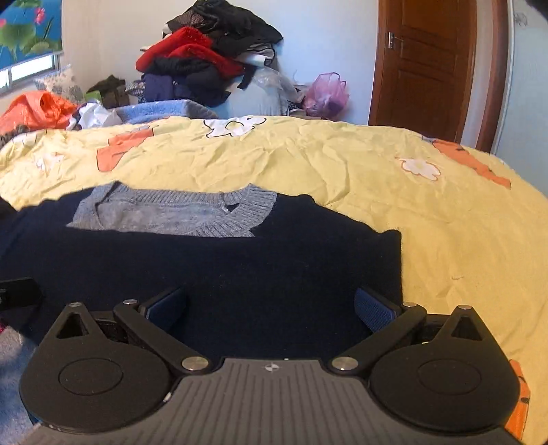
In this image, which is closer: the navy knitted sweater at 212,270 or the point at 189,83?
The navy knitted sweater at 212,270 is in front.
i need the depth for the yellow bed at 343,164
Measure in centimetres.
About 28.0 centimetres from the camera.
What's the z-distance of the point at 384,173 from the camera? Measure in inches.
Estimated at 10.6 inches.
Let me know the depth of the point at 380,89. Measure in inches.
It's 65.0 inches away.
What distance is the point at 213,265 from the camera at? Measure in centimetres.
The point at 213,265 sits about 14.8 centimetres away.
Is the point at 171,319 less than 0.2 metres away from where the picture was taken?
yes
